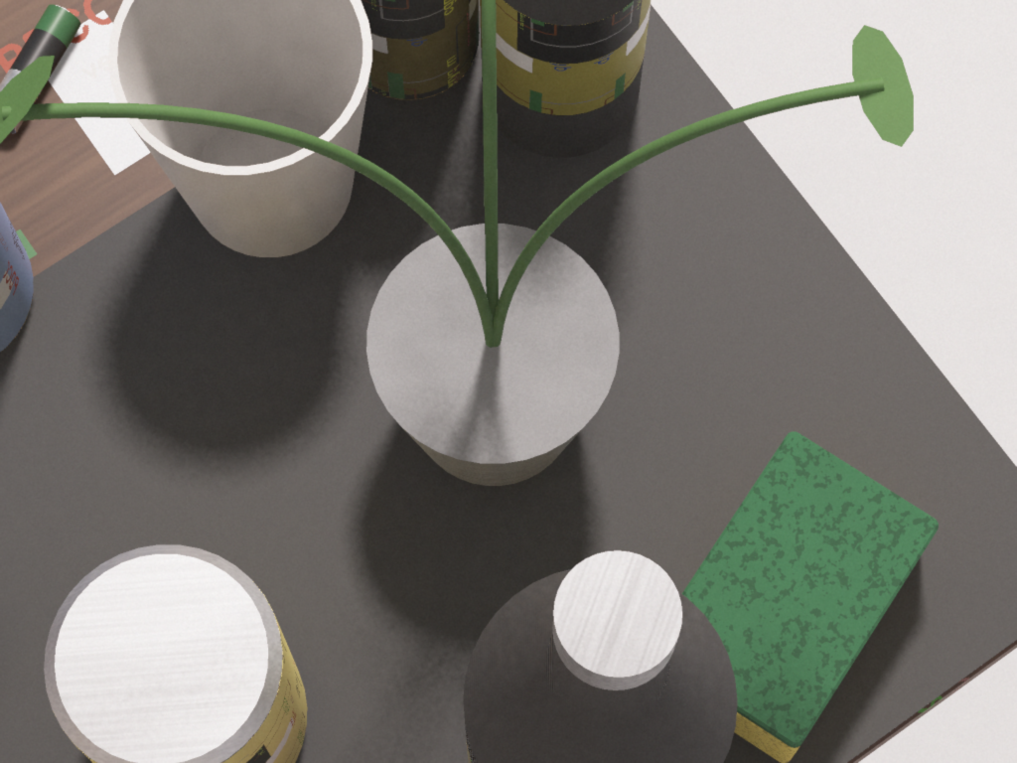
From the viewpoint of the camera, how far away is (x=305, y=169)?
834 millimetres

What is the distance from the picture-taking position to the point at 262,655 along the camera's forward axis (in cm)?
77.6

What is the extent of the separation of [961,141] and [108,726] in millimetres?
1058

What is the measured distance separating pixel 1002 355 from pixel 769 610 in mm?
842

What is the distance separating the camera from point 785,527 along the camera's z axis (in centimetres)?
85.9

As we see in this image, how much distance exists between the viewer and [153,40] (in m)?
0.86

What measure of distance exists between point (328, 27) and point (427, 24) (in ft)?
0.12

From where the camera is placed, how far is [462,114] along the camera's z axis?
0.95m

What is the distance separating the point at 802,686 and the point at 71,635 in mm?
245

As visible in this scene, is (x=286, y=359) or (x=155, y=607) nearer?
(x=155, y=607)

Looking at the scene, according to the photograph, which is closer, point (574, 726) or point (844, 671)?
point (574, 726)

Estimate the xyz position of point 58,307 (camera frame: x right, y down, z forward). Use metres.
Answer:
(-0.166, -0.027, 0.925)

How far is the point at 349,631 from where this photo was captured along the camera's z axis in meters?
0.89

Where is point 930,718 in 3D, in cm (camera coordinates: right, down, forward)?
(26.6, 21.2, 158.1)

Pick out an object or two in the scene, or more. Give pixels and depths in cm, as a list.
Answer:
- can (174, 664): 77.5 cm
- cup (255, 78): 92.4 cm

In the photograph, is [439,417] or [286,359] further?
[286,359]

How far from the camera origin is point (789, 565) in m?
0.85

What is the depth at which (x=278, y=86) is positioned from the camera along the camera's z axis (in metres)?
0.93
